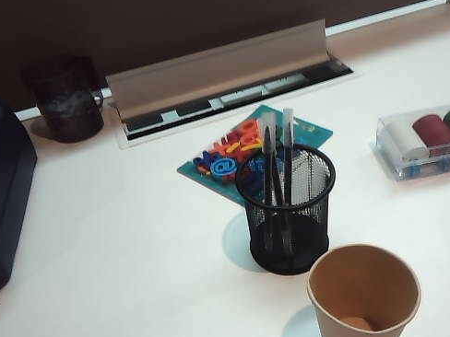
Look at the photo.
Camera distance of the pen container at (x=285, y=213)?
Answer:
From the viewpoint of this photo, the pen container at (x=285, y=213) is 35 cm away.
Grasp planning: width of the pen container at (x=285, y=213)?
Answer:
The span of the pen container at (x=285, y=213) from edge to edge is 8 cm.
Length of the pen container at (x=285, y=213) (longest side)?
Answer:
The estimate for the length of the pen container at (x=285, y=213) is 12 cm.
